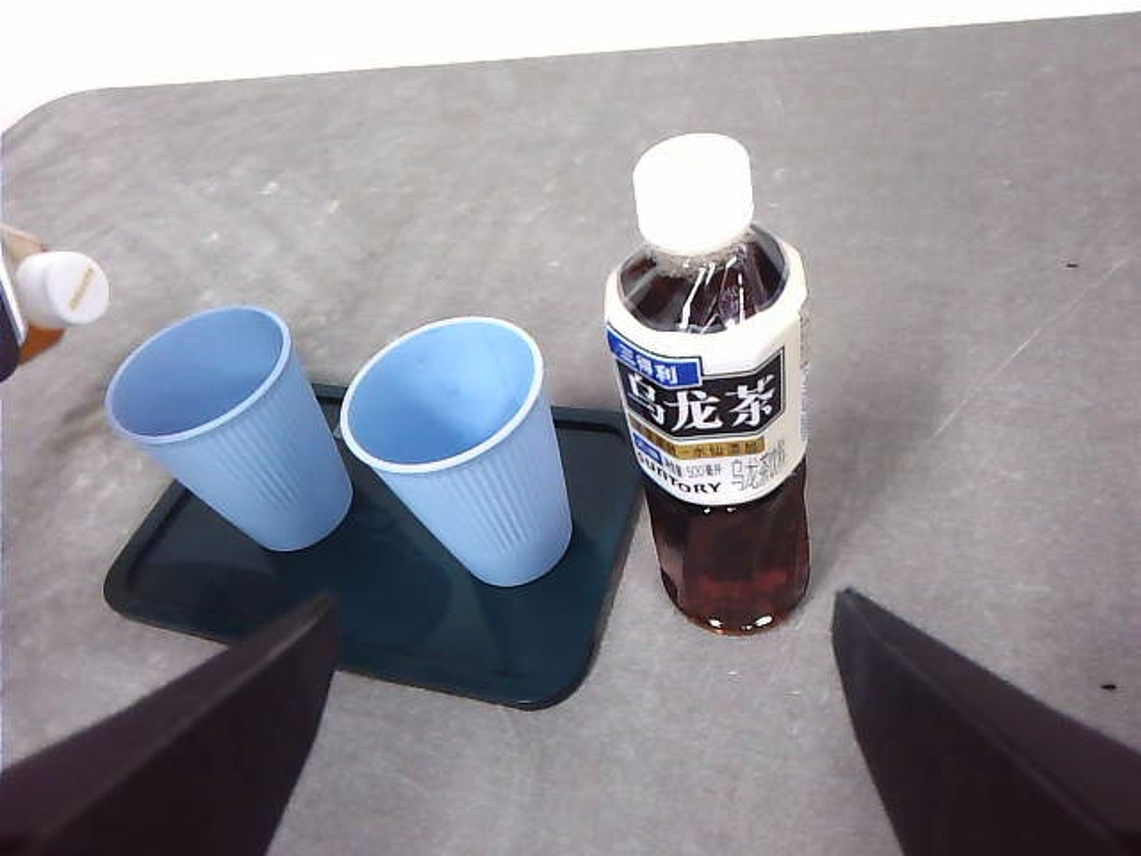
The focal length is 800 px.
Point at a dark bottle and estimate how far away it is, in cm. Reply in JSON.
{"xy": [706, 302], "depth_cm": 21.9}
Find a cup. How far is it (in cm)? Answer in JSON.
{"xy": [191, 378], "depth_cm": 39.0}
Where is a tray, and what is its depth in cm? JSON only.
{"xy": [425, 625], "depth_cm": 37.2}
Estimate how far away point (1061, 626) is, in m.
0.321
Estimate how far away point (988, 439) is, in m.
0.384
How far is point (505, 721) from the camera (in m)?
0.340
